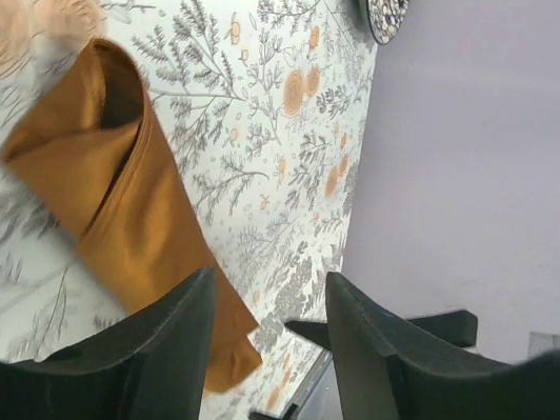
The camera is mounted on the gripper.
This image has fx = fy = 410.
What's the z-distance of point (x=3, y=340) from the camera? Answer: Looks like 176 millimeters.
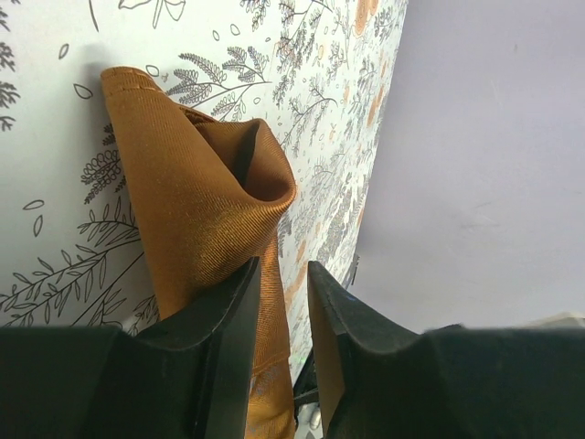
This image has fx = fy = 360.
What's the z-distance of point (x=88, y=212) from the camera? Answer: Looks like 99 millimeters.
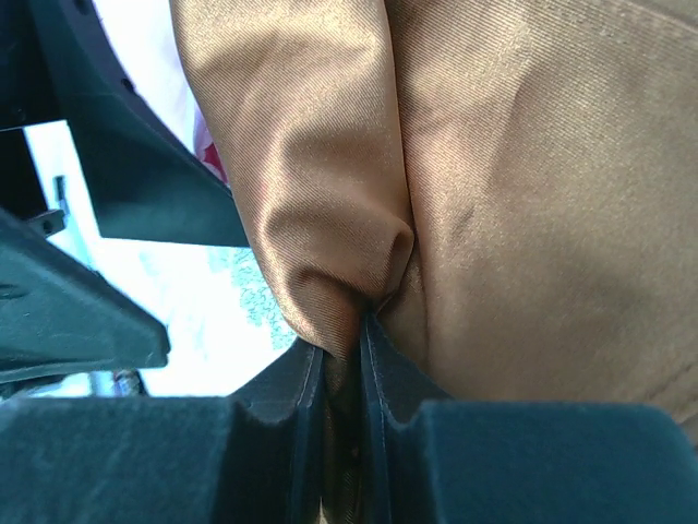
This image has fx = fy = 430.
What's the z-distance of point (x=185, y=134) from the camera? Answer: Looks like 238 millimeters.
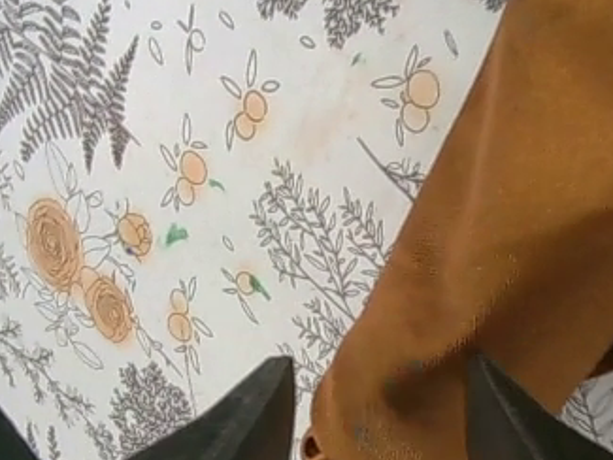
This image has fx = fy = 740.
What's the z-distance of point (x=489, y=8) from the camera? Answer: Looks like 179 millimeters.
